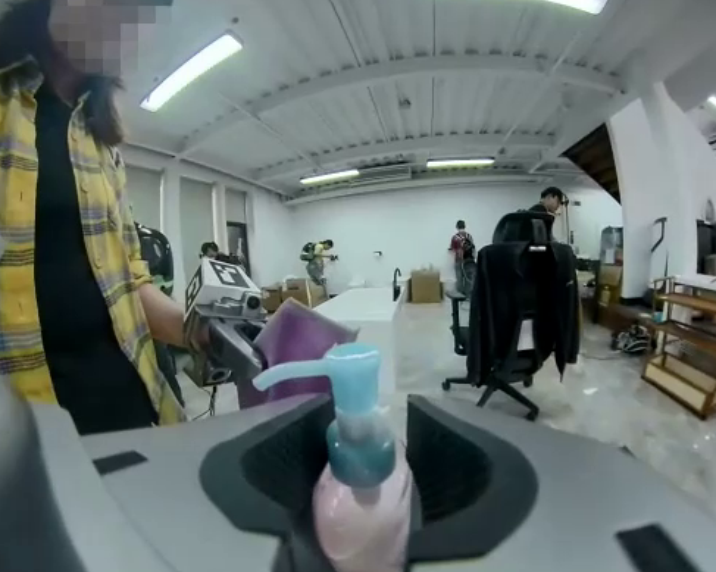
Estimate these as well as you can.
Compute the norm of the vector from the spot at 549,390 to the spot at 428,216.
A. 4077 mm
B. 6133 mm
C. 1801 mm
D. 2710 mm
A.
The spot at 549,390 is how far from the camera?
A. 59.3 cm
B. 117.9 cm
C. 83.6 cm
B.
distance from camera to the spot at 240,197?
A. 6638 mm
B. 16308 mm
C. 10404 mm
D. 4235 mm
D.
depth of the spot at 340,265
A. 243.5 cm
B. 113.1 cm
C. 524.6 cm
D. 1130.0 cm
C.
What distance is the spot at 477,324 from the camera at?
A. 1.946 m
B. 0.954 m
B.
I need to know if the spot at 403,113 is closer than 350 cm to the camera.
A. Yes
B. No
A.
